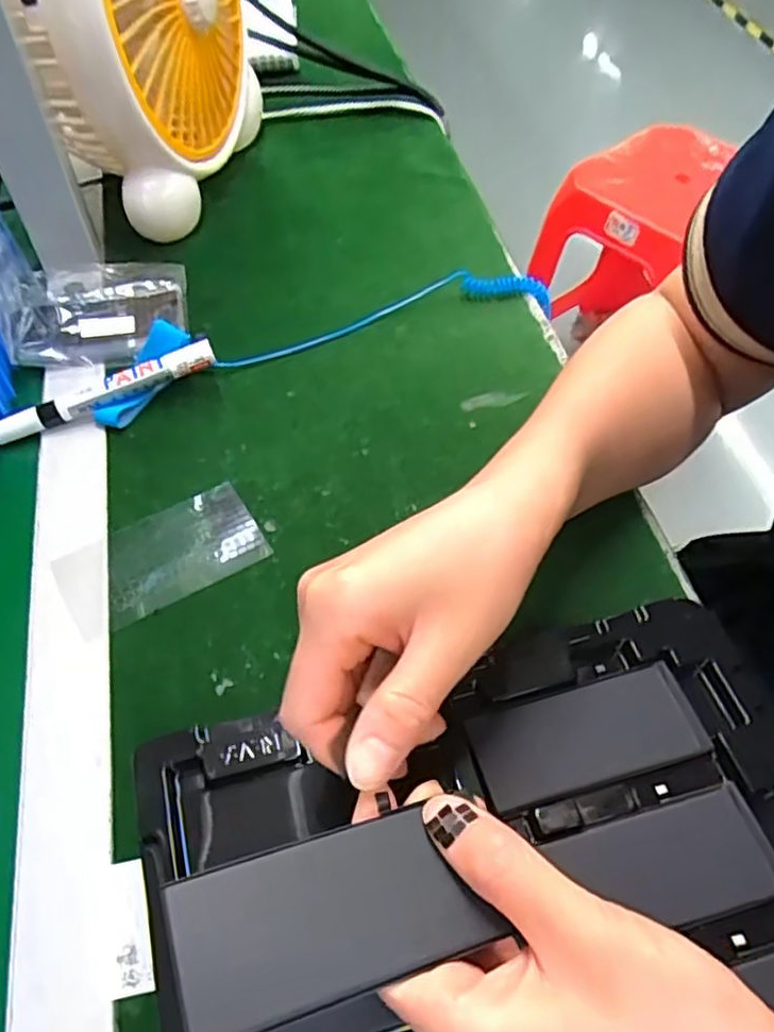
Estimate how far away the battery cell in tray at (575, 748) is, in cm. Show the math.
Edges: (478, 770), (692, 707)
Real size ≈ 9.9 cm
Size in the image = √((692 − 478)² + (770 − 707)²) = 223 px
Focal length ≈ 680 px
Distance = focal length × real size ÷ size in the image = 680 × 9.9 ÷ 223 = 30.2 cm
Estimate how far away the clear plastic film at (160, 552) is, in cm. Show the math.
Edges: (65, 609), (256, 521)
Real size ≈ 11.5 cm
Size in the image = √((256 − 65)² + (609 − 521)²) = 210 px
Distance = focal length × real size ÷ size in the image = 680 × 11.5 ÷ 210 = 37.2 cm
